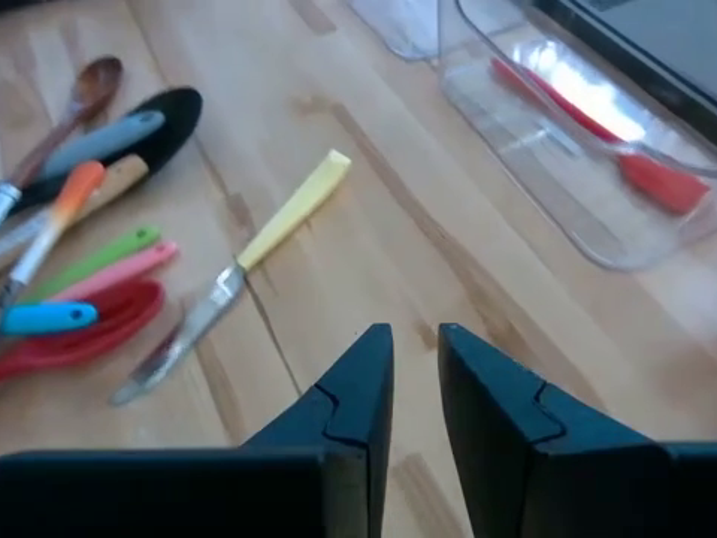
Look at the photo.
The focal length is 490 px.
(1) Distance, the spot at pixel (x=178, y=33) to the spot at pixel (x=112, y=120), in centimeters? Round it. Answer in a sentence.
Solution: The distance of the spot at pixel (x=178, y=33) from the spot at pixel (x=112, y=120) is about 12 cm.
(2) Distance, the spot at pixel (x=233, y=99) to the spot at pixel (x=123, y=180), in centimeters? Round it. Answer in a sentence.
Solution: The distance of the spot at pixel (x=233, y=99) from the spot at pixel (x=123, y=180) is about 12 cm.
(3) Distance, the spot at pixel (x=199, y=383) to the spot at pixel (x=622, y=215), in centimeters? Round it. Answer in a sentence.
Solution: The distance of the spot at pixel (x=199, y=383) from the spot at pixel (x=622, y=215) is about 30 cm.
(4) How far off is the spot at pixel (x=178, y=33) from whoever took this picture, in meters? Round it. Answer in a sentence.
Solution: Seen from the camera, the spot at pixel (x=178, y=33) lies at a depth of 0.47 m.
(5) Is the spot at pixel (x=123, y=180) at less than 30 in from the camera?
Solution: yes
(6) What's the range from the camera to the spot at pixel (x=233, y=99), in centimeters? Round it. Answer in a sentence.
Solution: Measured from the camera, the spot at pixel (x=233, y=99) is 42 cm away.
